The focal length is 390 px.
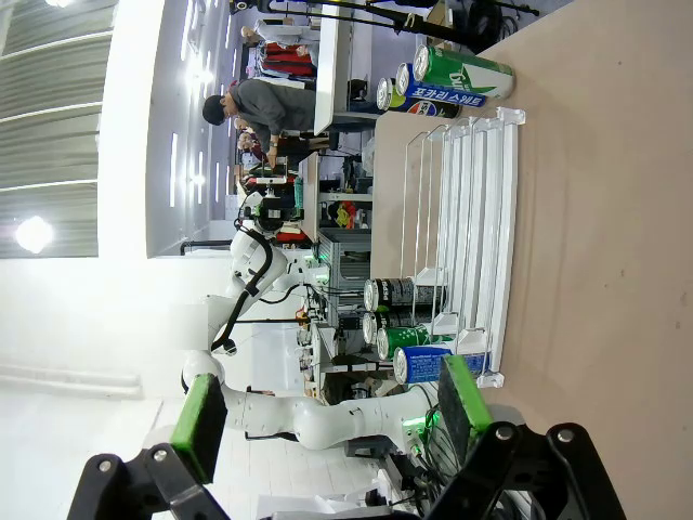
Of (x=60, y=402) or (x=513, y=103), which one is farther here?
(x=60, y=402)

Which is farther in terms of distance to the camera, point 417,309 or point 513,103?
point 417,309

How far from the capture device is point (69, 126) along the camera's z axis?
3454 millimetres

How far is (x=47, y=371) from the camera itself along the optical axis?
11.777 feet

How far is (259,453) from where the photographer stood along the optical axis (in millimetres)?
3394

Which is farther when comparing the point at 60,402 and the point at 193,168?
the point at 193,168

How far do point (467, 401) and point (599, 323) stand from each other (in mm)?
318

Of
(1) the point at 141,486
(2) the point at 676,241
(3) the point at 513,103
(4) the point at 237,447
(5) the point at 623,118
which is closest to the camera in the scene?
(1) the point at 141,486

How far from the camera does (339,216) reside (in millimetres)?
4710

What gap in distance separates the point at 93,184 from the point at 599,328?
15.163 ft

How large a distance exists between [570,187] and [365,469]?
3.65m

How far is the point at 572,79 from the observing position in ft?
1.17

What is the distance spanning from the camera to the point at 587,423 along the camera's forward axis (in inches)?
13.60

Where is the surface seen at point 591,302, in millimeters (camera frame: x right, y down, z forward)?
(252, 34, 354)

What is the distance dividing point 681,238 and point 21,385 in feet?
18.19

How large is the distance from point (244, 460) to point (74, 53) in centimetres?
485.8

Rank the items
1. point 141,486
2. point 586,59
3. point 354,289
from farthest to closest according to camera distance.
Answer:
point 354,289, point 586,59, point 141,486

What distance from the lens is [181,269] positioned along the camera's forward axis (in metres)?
4.00

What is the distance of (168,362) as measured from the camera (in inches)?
159.19

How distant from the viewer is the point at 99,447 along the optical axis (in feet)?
9.62

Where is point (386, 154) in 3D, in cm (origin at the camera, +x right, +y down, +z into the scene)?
(10.1, -31.2, 103.1)

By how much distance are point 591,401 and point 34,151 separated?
203.37 inches

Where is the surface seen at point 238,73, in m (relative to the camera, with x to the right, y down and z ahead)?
(-1.764, -3.147, 5.604)
